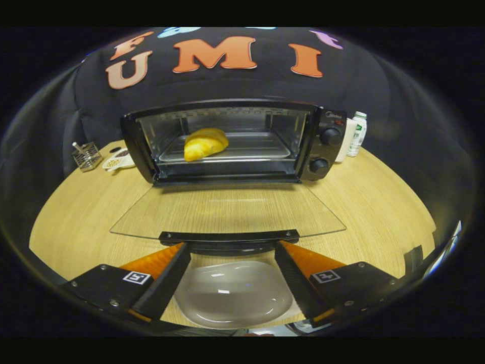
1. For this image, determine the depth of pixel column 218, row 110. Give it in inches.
Maybe 7.7 in.
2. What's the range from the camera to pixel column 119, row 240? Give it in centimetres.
Close to 17.6 cm.
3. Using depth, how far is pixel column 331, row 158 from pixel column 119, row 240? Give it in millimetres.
About 462 mm.
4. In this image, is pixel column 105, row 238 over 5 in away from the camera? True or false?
True
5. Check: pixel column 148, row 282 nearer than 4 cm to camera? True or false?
False
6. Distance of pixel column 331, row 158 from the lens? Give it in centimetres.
Close to 26.0 cm.
